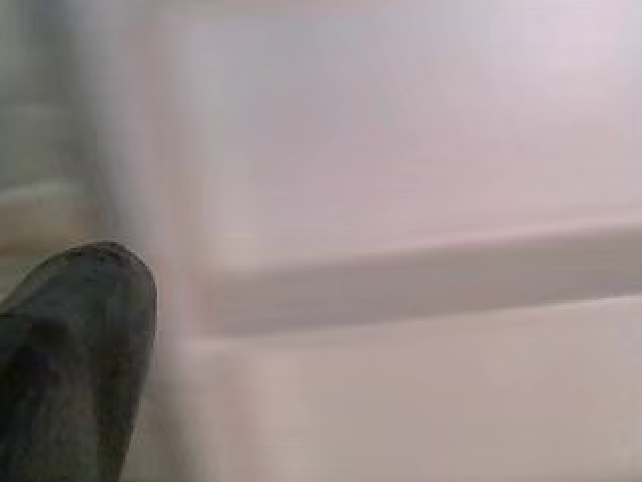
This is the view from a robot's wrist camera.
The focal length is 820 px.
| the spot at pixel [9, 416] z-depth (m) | 0.066 |
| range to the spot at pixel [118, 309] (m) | 0.090 |
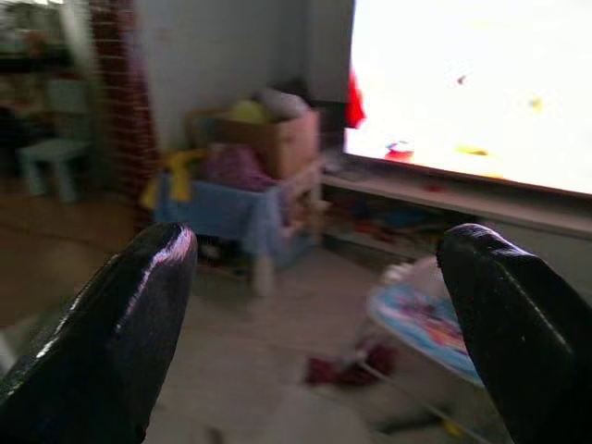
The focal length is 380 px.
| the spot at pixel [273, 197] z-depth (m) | 1.217 |
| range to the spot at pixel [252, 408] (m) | 0.972 |
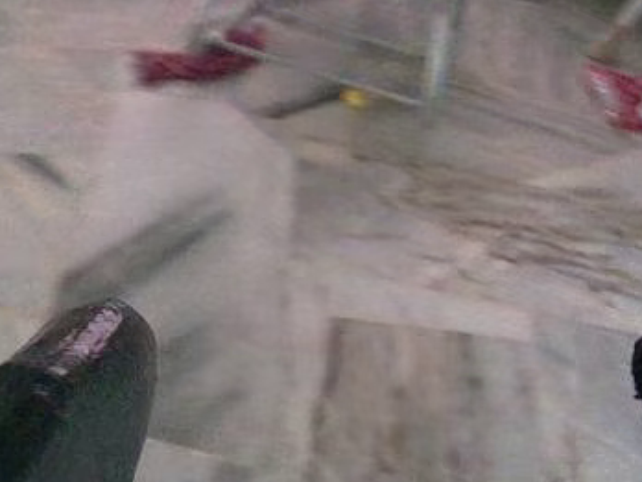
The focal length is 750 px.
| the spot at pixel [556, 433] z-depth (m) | 1.002 |
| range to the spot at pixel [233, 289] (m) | 1.078 |
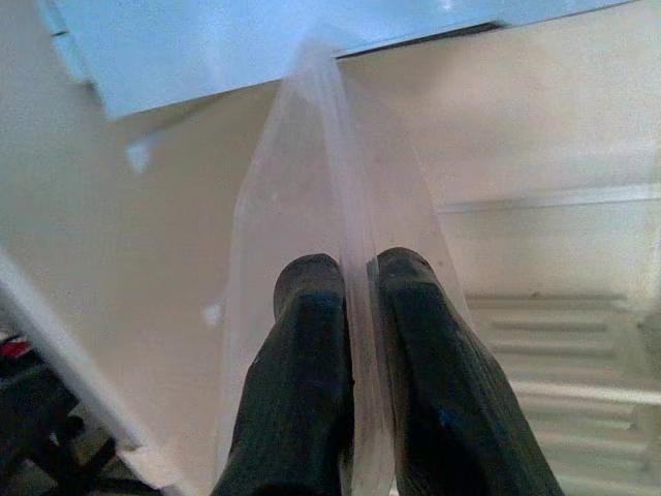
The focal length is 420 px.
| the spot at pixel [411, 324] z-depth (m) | 0.067 |
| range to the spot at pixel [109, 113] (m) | 0.191 |
